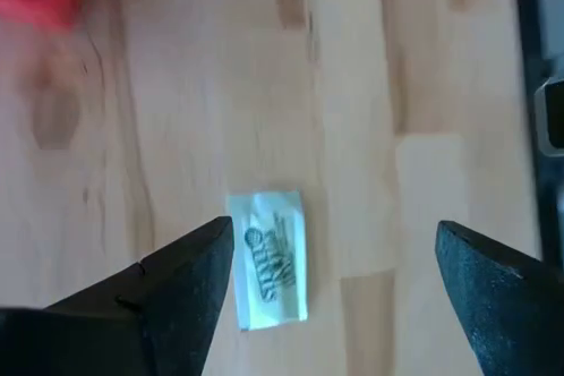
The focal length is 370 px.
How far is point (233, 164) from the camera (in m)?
0.173
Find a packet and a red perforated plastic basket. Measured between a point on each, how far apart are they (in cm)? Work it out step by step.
Packet: pixel (267, 216), depth ≈ 17.6 cm
Red perforated plastic basket: pixel (44, 3), depth ≈ 14.5 cm
Gap in the image plane ≈ 12.3 cm
Depth gap = 17.6 - 14.5 = 3.1 cm
Straight-line distance = sqrt(gap in the image plane^2 + depth gap^2) = sqrt(12.3^2 + 3.1^2) = 12.7 cm
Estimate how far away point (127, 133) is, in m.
0.158
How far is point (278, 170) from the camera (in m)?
0.180
